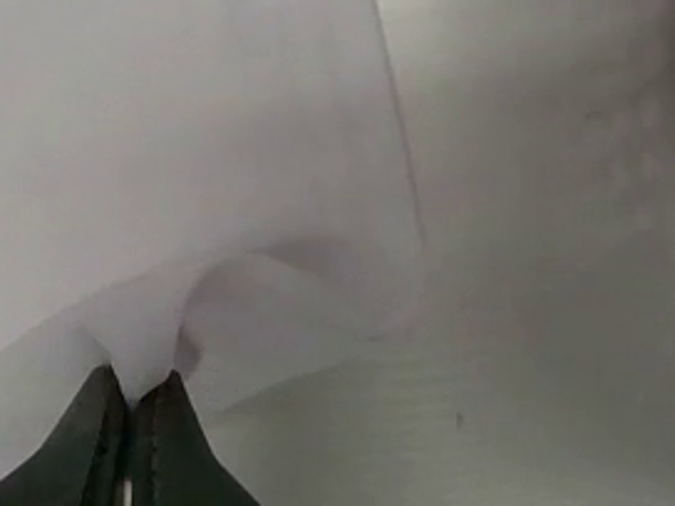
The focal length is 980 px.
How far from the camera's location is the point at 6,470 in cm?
21.1

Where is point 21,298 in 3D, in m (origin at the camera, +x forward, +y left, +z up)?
(0.202, 0.068, -0.010)

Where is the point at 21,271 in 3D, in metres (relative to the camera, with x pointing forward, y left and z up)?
(0.201, 0.068, -0.004)

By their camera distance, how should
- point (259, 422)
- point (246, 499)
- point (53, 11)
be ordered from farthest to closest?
1. point (259, 422)
2. point (53, 11)
3. point (246, 499)

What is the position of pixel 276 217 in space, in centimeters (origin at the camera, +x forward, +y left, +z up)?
(20.2, 1.3, 0.7)

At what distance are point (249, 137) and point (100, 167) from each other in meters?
0.03

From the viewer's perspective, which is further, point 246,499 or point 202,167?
point 202,167

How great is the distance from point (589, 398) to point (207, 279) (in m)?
0.08

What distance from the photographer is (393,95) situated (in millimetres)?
198

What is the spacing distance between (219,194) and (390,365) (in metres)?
0.05

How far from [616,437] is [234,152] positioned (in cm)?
10.1

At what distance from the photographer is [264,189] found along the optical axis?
0.20 meters

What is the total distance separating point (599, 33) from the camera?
0.650 ft

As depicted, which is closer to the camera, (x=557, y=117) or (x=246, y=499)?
(x=246, y=499)

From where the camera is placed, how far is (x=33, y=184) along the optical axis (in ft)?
0.65

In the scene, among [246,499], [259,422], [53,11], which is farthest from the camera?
[259,422]

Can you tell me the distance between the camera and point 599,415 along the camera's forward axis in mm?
216

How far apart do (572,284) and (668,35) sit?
51mm

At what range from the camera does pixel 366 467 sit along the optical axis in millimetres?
215

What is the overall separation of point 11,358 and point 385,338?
0.08m

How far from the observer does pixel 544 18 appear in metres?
0.20

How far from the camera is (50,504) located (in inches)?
3.45

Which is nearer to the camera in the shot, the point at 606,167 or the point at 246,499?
the point at 246,499
